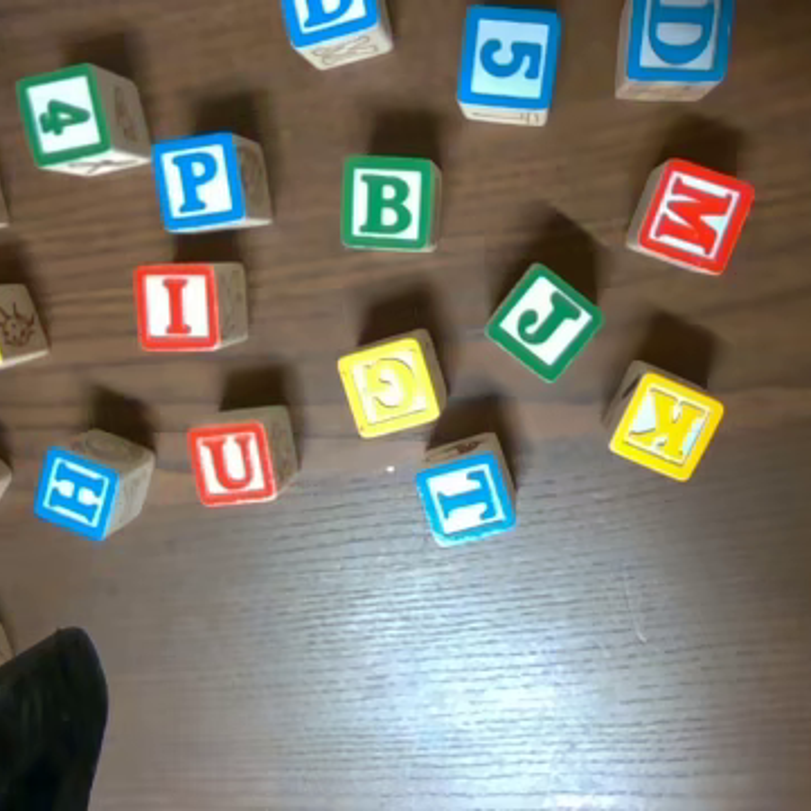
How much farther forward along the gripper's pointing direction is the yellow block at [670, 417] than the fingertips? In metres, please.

0.154

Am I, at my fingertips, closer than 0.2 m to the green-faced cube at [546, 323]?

yes

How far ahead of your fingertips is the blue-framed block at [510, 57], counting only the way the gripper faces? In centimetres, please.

18.5

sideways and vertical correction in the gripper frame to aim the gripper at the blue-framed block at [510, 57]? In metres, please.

0.021 to the right, 0.075 up

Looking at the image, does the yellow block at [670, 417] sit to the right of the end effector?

yes

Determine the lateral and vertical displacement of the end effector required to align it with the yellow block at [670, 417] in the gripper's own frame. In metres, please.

0.077 to the right, 0.037 down

